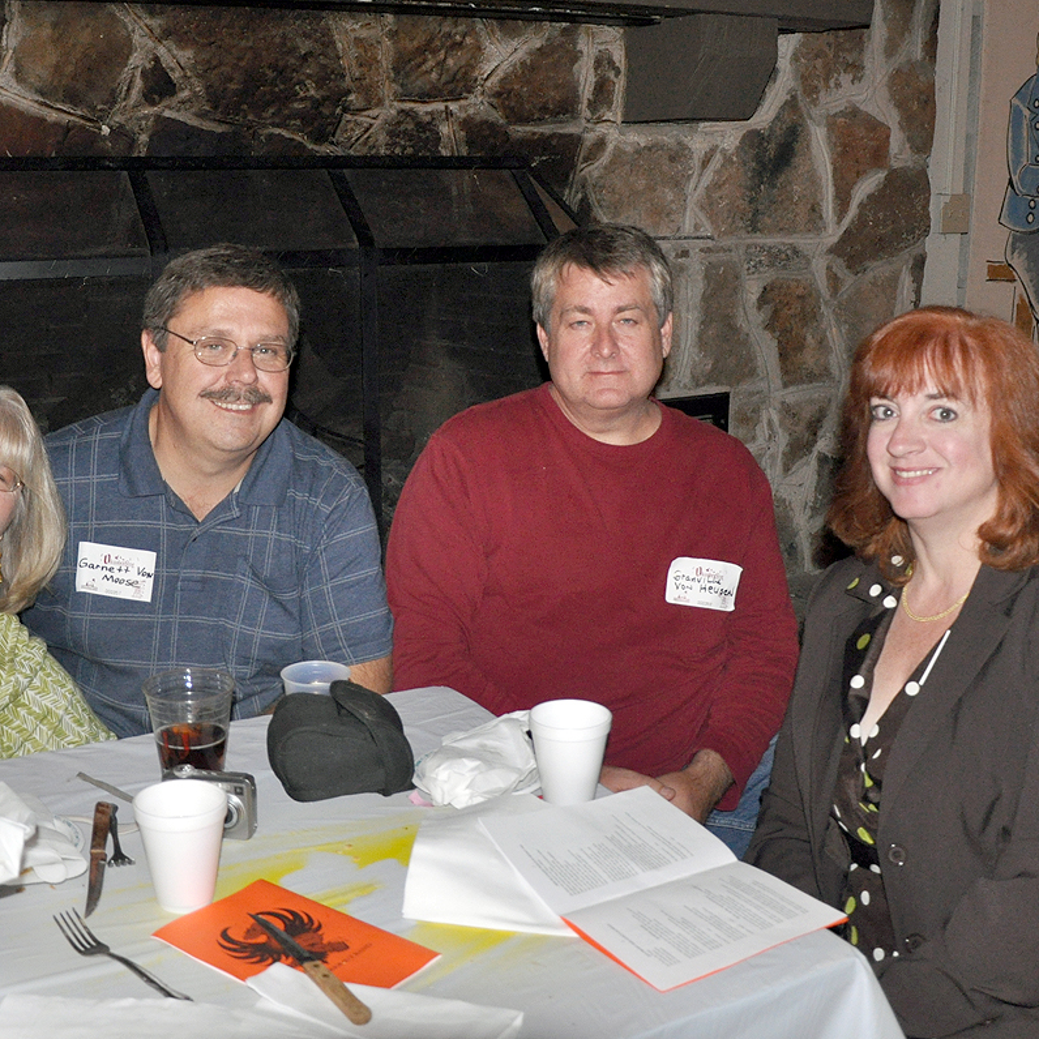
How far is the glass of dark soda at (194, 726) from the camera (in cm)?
134.8
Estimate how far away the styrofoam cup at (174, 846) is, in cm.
109.5
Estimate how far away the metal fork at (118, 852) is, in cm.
118.4
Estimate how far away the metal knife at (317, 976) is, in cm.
98.2
